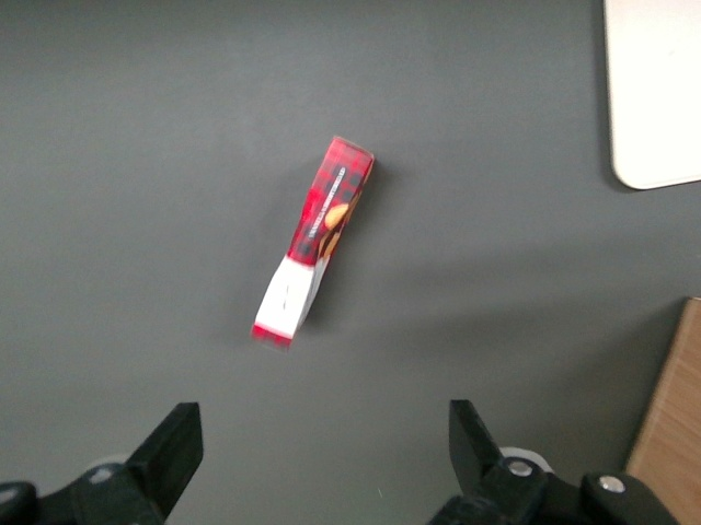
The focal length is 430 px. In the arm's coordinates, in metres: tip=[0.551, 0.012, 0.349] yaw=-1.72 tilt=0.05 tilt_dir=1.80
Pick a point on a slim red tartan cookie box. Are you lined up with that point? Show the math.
Slim red tartan cookie box: pixel (346, 164)
Where the gripper would land: (356, 258)
Offset right in the image ≈ -0.004 m
Offset up in the image ≈ 0.103 m
Image right, in the arm's axes = (cos(yaw), sin(yaw)) = (cos(-1.72), sin(-1.72)) = (-0.149, -0.989)
Image up, in the arm's axes = (-sin(yaw), cos(yaw)) = (0.989, -0.149)
Move = offset right × image right + offset up × image up = -0.004 × (-0.149, -0.989) + 0.103 × (0.989, -0.149) = (0.102, -0.011) m
Goal = tip + move = (0.551, 0.012) + (0.102, -0.011) = (0.653, 0.001) m
Length of the move = √(0.102² + (-0.011)²) = 0.103 m
Lined up (within 0.02 m)? 0.103 ≥ 0.02, so no
